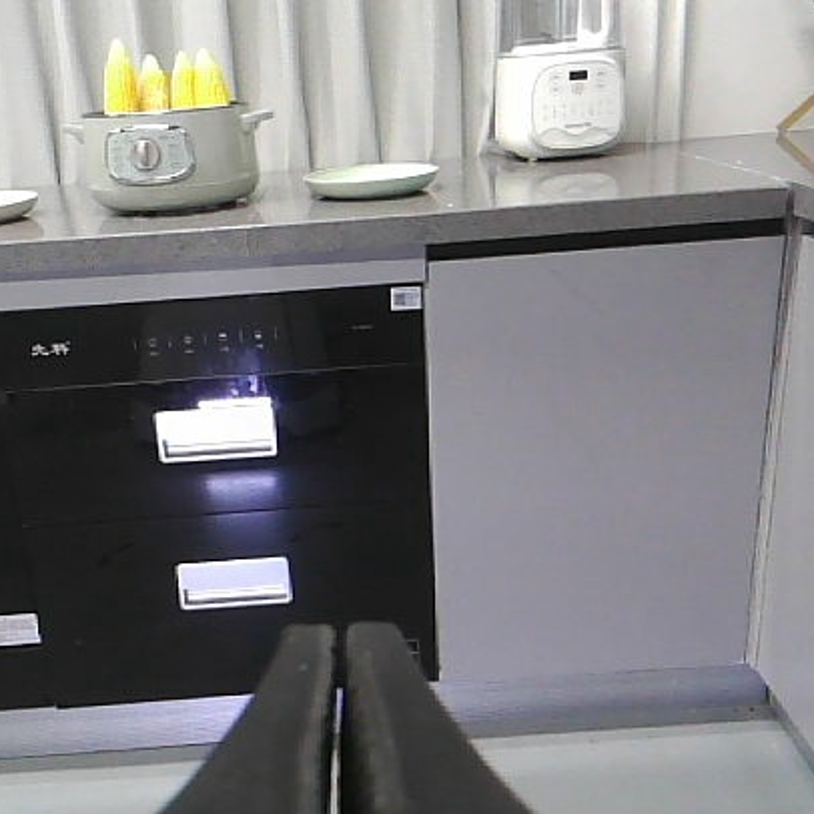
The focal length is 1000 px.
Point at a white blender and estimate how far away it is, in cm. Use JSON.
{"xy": [558, 69], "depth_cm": 159.2}
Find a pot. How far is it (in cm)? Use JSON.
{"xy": [163, 159], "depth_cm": 132.9}
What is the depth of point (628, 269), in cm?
129.0
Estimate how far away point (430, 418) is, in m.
1.374
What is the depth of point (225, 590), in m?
1.482
